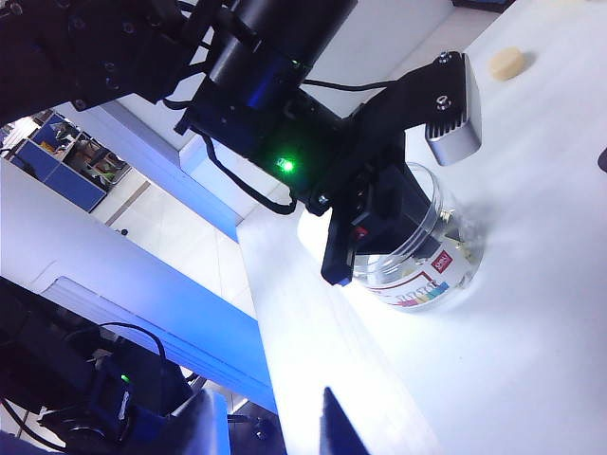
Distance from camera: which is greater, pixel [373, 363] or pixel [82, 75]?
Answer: Pixel [373, 363].
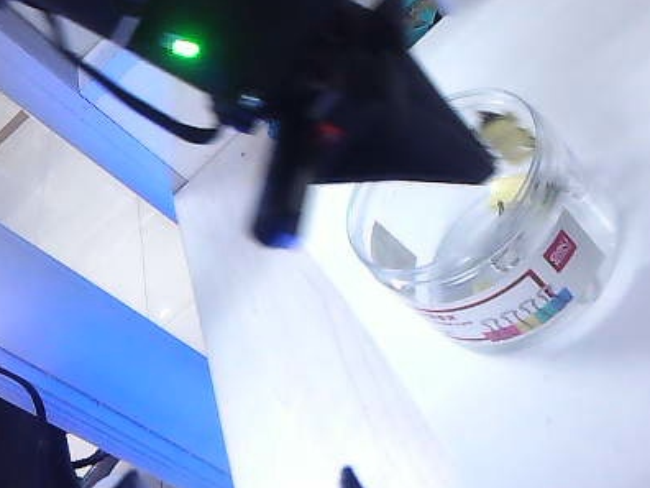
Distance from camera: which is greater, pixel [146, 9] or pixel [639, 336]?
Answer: Pixel [639, 336].
